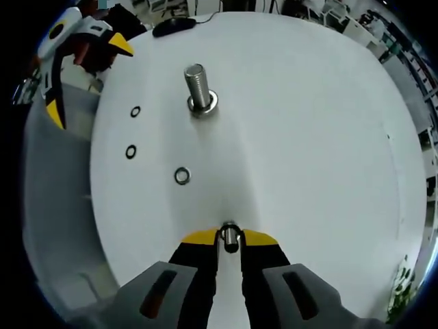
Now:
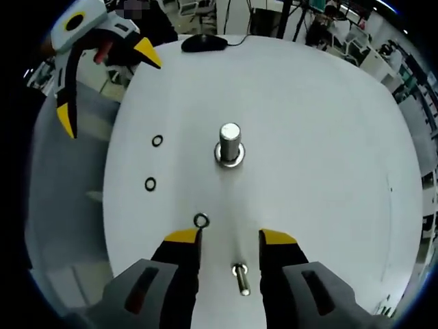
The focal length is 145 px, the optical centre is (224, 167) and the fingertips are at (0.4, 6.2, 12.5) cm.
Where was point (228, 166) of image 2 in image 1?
[202, 113]
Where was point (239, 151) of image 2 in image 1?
[211, 97]
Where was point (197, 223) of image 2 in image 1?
[178, 178]
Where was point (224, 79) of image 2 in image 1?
[195, 49]
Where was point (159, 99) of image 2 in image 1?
[134, 79]
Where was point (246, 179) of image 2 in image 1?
[224, 125]
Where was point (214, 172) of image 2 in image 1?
[190, 123]
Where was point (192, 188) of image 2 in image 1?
[170, 144]
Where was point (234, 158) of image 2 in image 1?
[207, 105]
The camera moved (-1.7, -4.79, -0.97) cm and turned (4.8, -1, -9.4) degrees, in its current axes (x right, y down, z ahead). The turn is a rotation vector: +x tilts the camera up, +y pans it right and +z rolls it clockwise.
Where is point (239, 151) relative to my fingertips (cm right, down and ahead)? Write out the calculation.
In image 1: (211, 97)
Lens distortion: too large to triangulate
Depth ≈ 16.9 cm
Right of the camera = (x - centre x) * depth / focal length = (239 - 224) * 16.9 / 145 = 1.7 cm
Down from the camera = (y - centre y) * depth / focal length = (151 - 167) * 16.9 / 145 = -1.9 cm
From the fingertips = (right, down, depth) - fingertips = (1.7, -1.9, 16.9) - (0.4, 6.2, 12.5) = (1.3, -8.1, 4.4) cm
Between the fingers? no
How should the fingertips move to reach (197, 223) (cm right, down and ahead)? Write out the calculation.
In image 1: (178, 178)
Lens distortion: too large to triangulate
Depth ≈ 16.2 cm
Right of the camera ≈ -3.1 cm
Down from the camera ≈ 6.6 cm
From the fingertips = (right, down, depth) - fingertips = (-3.1, 6.6, 16.2) - (0.4, 6.2, 12.5) = (-3.5, 0.4, 3.7) cm
Between the fingers? no
